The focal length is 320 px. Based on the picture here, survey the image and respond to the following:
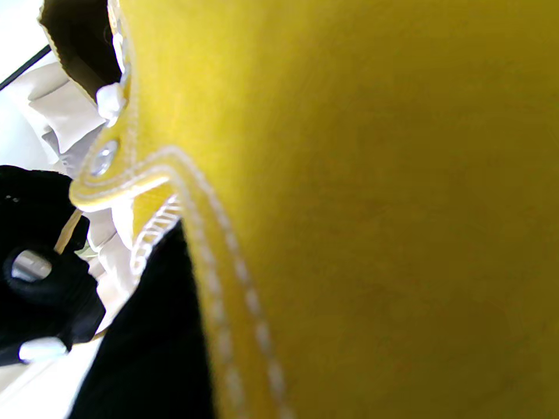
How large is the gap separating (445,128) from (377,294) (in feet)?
0.097

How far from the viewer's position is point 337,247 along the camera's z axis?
0.055 metres

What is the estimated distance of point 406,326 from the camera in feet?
0.164

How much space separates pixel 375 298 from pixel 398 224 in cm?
1.3

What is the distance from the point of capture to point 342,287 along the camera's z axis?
0.174 feet

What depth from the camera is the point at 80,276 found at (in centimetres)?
13.0

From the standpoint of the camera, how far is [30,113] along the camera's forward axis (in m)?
0.735

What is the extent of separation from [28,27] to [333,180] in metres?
1.039

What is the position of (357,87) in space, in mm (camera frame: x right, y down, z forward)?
(14, -22, 58)

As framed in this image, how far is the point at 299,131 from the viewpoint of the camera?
0.198 feet

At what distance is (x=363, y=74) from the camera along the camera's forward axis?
0.191ft

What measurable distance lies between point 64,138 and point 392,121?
899mm

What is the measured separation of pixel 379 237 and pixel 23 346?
141 mm

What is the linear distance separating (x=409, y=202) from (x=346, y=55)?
0.028 meters

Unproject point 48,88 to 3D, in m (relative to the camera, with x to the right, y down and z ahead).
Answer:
(-0.600, -0.315, 0.768)

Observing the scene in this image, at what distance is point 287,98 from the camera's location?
61 mm

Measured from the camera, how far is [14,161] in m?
0.751

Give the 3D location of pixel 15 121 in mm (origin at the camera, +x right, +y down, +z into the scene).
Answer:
(-678, -227, 751)
